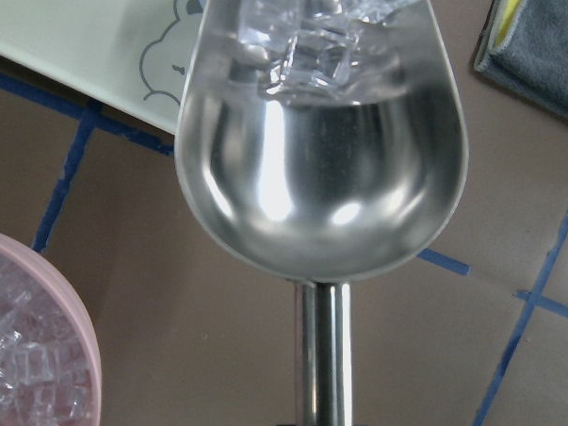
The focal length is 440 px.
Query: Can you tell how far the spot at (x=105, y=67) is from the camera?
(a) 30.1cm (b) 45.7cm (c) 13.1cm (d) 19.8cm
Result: a
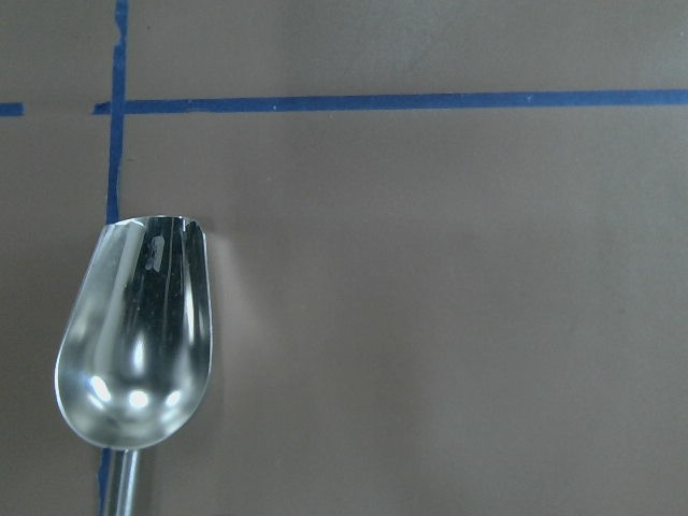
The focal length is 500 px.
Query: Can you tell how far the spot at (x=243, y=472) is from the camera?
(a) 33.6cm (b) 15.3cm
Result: a
